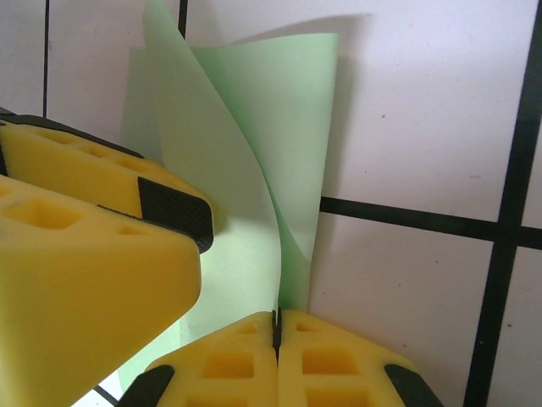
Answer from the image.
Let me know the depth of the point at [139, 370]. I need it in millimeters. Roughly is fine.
133 mm
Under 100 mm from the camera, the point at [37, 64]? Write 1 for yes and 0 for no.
0
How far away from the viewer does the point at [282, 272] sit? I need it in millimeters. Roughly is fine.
92 mm
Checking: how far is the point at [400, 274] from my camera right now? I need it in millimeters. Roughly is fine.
77 mm
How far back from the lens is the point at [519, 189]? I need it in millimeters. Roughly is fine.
64 mm
